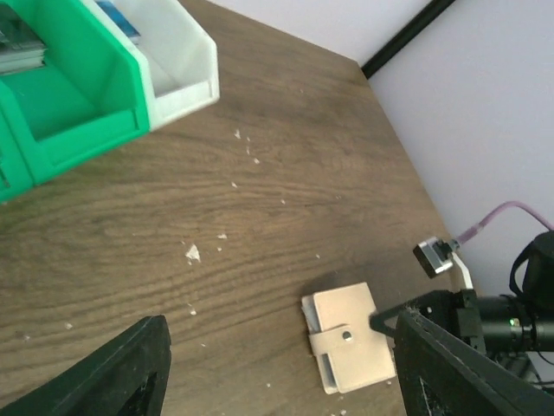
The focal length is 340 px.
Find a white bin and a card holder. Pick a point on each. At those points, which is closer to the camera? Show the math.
White bin: at (176, 54), depth ≈ 41.3 cm
Card holder: at (352, 353), depth ≈ 36.6 cm
Depths: 36.6 < 41.3
Closer to the camera: card holder
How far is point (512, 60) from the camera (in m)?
0.695
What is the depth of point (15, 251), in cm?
24.9
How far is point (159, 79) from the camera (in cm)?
41.8
